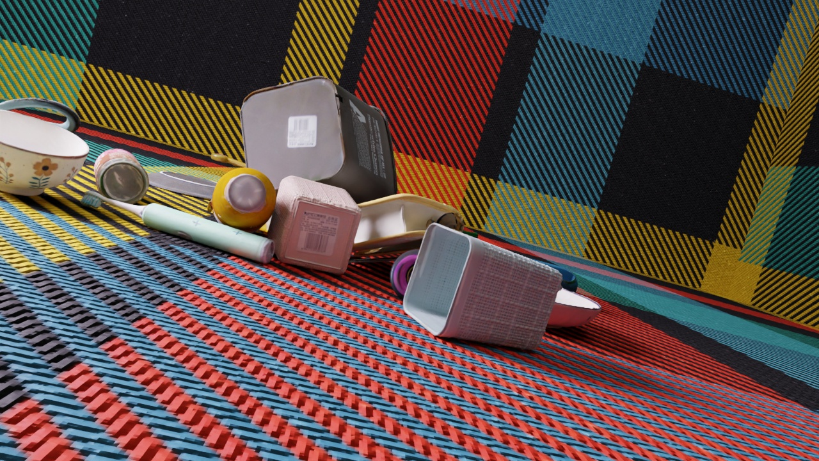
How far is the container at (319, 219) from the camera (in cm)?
67.8
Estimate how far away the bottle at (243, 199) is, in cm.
65.7
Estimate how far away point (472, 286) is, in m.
0.502
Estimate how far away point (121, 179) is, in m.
0.726
